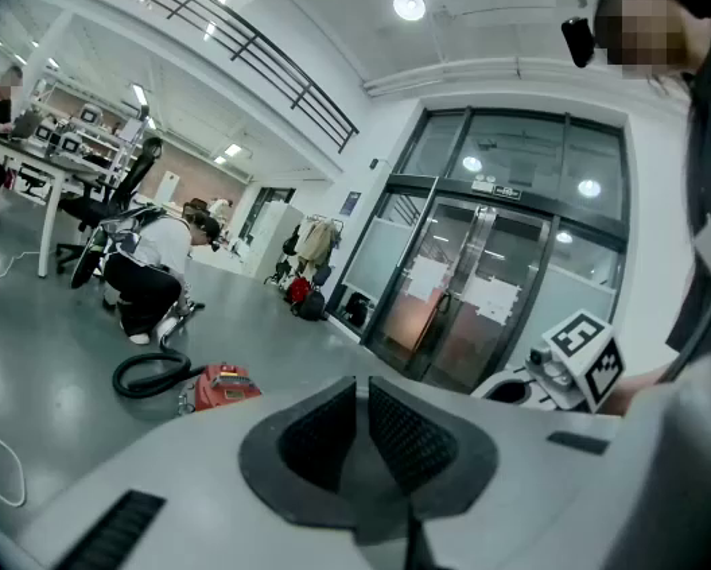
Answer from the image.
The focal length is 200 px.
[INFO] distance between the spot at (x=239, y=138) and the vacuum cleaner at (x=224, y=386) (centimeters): 526
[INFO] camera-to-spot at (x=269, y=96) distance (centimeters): 229
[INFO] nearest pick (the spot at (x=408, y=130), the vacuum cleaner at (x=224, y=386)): vacuum cleaner at (x=224, y=386)
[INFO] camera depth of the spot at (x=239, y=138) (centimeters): 362
